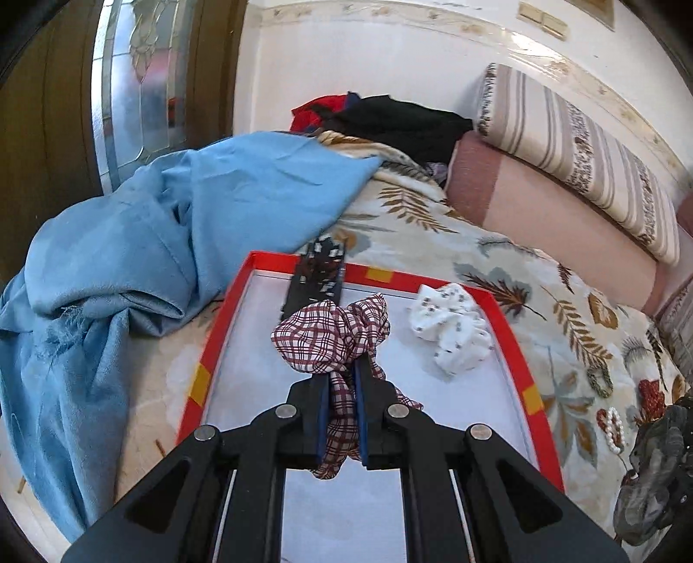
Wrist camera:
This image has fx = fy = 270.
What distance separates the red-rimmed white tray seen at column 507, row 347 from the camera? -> 0.230 m
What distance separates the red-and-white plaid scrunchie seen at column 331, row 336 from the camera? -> 0.111 m
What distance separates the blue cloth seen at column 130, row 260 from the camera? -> 0.165 m
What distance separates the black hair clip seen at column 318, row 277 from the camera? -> 0.211 m
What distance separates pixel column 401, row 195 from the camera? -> 0.474 m
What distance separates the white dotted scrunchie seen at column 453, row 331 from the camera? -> 0.199 m
